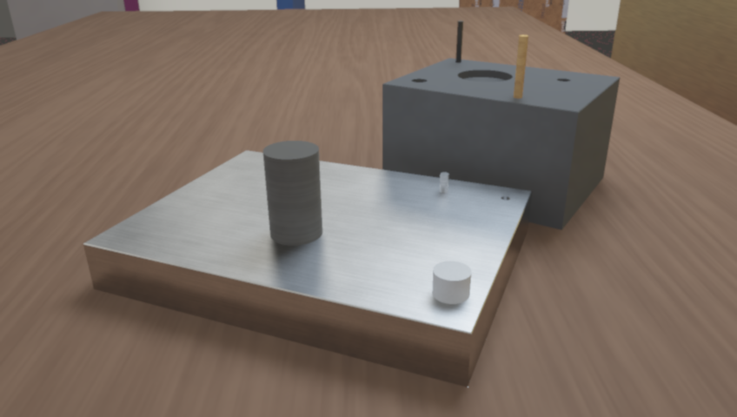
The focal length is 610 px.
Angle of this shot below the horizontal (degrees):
25°
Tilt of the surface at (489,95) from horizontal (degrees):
1°
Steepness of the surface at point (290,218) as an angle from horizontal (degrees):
90°
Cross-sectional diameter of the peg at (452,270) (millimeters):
17mm
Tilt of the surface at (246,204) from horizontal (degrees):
0°
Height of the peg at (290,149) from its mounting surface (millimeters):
47mm
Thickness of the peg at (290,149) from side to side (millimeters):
28mm
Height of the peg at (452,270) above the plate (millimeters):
12mm
